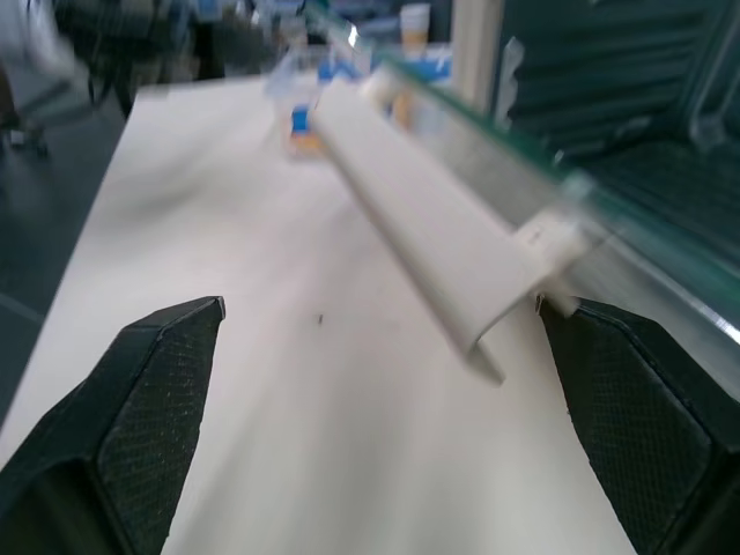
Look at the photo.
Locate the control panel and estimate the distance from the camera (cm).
No control panel visible
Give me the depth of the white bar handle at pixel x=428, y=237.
Around 11.3 cm
